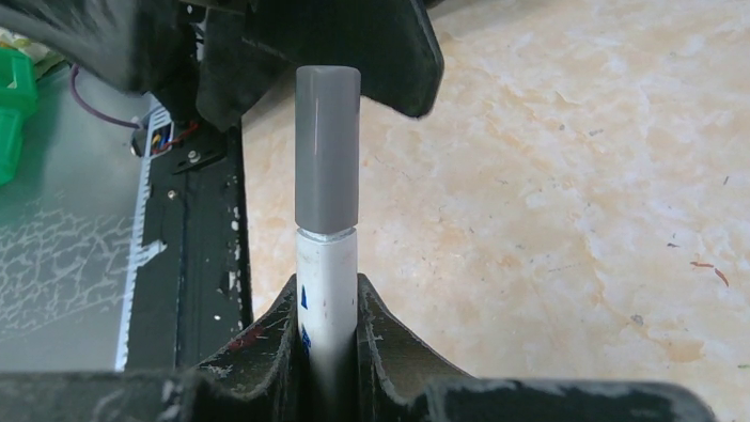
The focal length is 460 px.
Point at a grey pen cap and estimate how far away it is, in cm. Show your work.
Location: (327, 87)
Edges: (326, 233), (328, 66)
Span in pixels = √((328 - 326)² + (233 - 66)²) = 167 px
Real span ≈ 3.1 cm
Distance from the camera = focal length × real span / span in pixels = 460 × 3.1 / 167 = 8.5 cm
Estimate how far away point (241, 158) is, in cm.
51.0
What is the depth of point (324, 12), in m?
0.114
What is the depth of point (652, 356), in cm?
27.0
